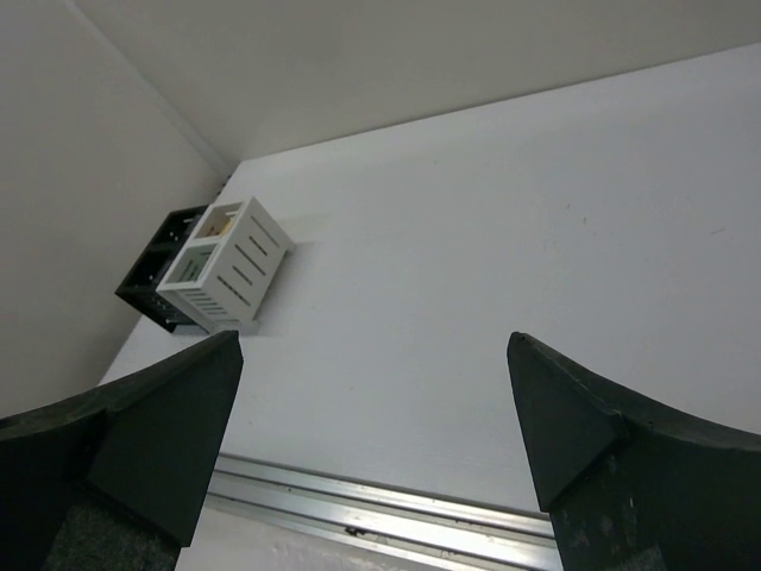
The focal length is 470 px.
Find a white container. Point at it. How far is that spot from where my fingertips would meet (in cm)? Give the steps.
Where the fingertips would meet: pixel (372, 342), depth ≈ 14.9 cm
White container: pixel (218, 278), depth ≈ 69.8 cm
Ahead = object depth − fingertip depth = 69.8 − 14.9 = 54.9 cm
Right of the fingertips ≈ -25.3 cm
Down from the fingertips ≈ -2.4 cm
Distance = √(ahead² + right² + down²) = √(54.9² + (-25.3)² + (-2.4)²) = 60.5 cm
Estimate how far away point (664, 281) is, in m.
0.517
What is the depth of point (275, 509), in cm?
55.8
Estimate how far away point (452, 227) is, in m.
0.714
